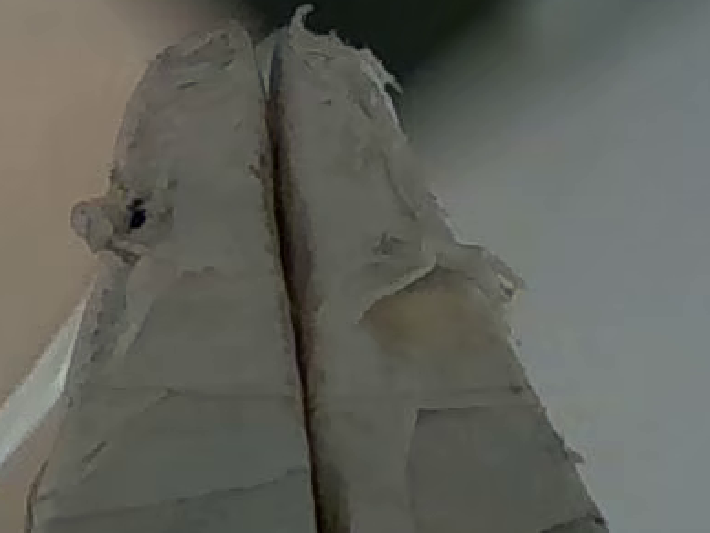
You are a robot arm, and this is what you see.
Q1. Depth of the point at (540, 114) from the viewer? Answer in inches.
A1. 18.5 inches

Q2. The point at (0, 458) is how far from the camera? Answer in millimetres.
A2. 577 millimetres

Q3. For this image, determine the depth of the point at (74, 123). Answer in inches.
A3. 17.6 inches

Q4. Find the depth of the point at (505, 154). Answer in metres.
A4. 0.471 metres

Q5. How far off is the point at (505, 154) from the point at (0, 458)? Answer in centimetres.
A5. 29.0 centimetres

